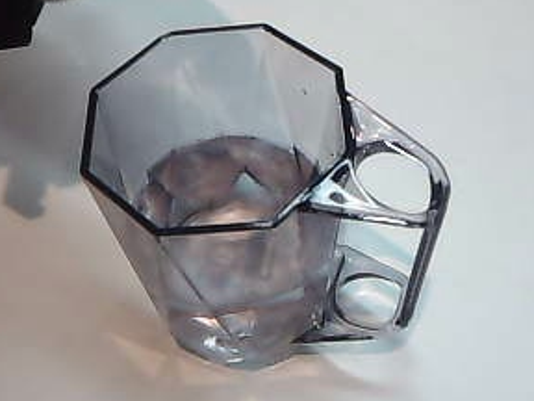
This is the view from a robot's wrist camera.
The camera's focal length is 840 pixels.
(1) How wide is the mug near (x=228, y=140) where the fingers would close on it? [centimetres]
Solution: ~9 cm
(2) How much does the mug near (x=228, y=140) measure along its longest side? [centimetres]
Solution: ~12 cm
